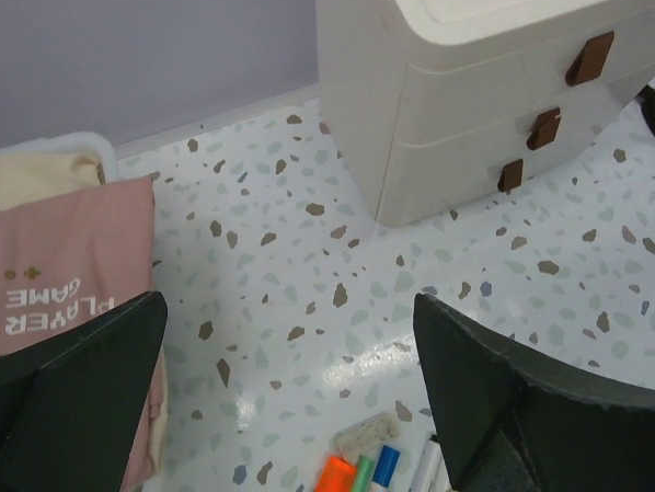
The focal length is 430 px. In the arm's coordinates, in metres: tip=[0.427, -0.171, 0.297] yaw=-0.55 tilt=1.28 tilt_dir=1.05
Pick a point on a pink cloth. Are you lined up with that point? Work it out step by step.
Pink cloth: at (43, 266)
Spot straight below the gripper: (321, 386)
Error right in the image ≈ -0.211 m
Error up in the image ≈ 0.076 m
Image right, in the arm's axes = (cos(yaw), sin(yaw)) = (cos(-0.55), sin(-0.55)) = (0.853, -0.523)
Image up, in the arm's axes = (-sin(yaw), cos(yaw)) = (0.523, 0.853)
Move = error right · image right + error up · image up = -0.211 · (0.853, -0.523) + 0.076 · (0.523, 0.853) = (-0.140, 0.175) m
Target = tip + move = (0.427, -0.171) + (-0.140, 0.175) = (0.287, 0.004) m
Distance to move = √((-0.140)² + 0.175²) = 0.224 m
Lined up (within 0.02 m)? 0.224 ≥ 0.02, so no
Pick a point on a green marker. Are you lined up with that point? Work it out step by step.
Green marker: at (366, 465)
Spot straight below the gripper: (321, 386)
Error right in the image ≈ 0.039 m
Error up in the image ≈ -0.067 m
Image right, in the arm's axes = (cos(yaw), sin(yaw)) = (cos(-0.55), sin(-0.55)) = (0.853, -0.523)
Image up, in the arm's axes = (-sin(yaw), cos(yaw)) = (0.523, 0.853)
Move = error right · image right + error up · image up = 0.039 · (0.853, -0.523) + (-0.067) · (0.523, 0.853) = (-0.002, -0.078) m
Target = tip + move = (0.427, -0.171) + (-0.002, -0.078) = (0.425, -0.249) m
Distance to move = √((-0.002)² + (-0.078)²) = 0.078 m
Lined up (within 0.02 m)? 0.078 ≥ 0.02, so no
